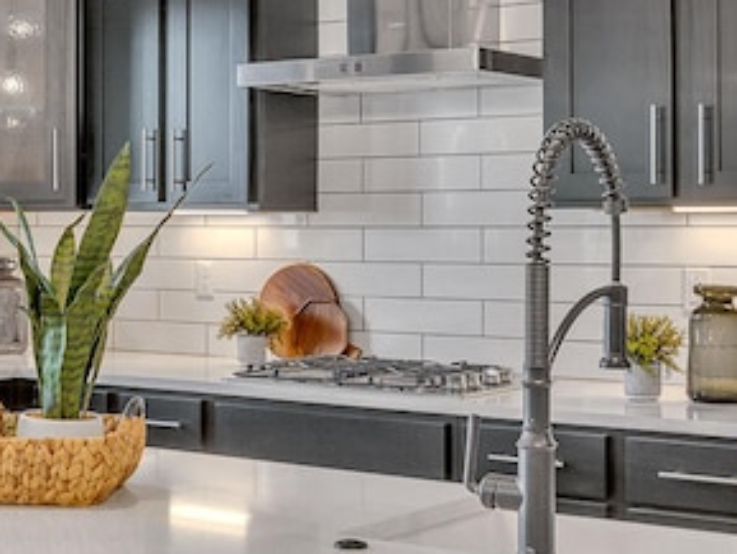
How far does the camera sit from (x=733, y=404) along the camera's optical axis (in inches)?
159

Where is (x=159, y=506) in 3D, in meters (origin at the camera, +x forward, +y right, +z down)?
(2.52, -0.33, 0.37)

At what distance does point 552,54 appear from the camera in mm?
4277

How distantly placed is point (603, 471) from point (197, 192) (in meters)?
1.65

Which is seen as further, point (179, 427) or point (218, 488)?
point (179, 427)

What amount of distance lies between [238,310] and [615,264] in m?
2.81

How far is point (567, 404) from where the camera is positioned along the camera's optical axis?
4032 mm

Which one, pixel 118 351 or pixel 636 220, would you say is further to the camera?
pixel 118 351

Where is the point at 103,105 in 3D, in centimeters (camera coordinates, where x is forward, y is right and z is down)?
(503, -86, -55)

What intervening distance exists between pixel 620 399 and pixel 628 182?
0.57 metres

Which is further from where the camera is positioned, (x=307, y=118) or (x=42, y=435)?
(x=307, y=118)

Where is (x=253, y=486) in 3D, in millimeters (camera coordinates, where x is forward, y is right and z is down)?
(2733, -200, 361)

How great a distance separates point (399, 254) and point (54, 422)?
246 centimetres

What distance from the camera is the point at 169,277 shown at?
213 inches

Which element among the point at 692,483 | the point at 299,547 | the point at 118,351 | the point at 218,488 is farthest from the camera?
the point at 118,351

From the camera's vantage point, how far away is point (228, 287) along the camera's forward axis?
5257mm

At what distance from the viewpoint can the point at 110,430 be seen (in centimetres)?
257

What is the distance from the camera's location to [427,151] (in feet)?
15.9

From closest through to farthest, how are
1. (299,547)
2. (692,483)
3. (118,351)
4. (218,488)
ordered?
1. (299,547)
2. (218,488)
3. (692,483)
4. (118,351)

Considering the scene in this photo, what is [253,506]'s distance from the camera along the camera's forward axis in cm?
253

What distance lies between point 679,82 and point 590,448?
3.19 ft

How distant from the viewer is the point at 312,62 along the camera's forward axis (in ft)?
14.7

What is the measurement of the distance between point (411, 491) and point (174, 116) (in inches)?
96.7
